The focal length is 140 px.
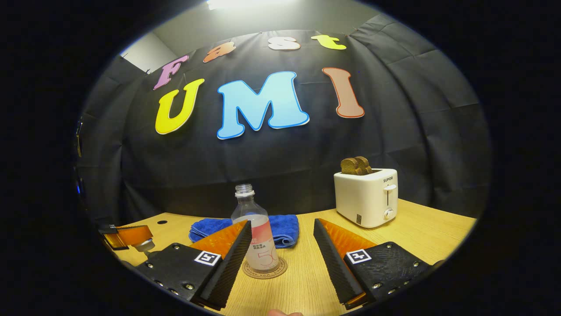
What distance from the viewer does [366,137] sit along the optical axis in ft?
1.618

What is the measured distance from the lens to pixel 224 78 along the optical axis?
0.533m

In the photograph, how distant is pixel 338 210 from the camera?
17.12 inches

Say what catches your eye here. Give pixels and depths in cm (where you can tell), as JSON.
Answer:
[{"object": "toaster", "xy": [367, 196], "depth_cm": 27.7}, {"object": "blue towel", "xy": [281, 228], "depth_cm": 30.7}, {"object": "coaster", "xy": [268, 275]}]

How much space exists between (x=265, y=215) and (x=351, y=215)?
11.27 inches

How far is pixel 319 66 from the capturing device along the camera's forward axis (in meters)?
0.520

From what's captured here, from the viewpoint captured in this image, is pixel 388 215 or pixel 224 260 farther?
pixel 388 215

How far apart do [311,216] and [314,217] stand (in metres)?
0.023

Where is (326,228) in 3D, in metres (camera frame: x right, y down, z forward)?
(0.042, 0.070, 0.114)

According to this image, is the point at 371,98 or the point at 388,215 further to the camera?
the point at 371,98

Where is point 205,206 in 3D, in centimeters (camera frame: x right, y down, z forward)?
(-32.0, 21.3, 51.0)

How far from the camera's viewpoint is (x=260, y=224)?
176 millimetres

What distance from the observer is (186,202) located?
1.656 feet

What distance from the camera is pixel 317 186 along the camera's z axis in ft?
1.630

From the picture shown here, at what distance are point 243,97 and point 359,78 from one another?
1.857 feet

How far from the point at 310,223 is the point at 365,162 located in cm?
26.9

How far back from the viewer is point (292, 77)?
0.517 metres

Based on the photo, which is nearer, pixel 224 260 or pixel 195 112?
pixel 224 260
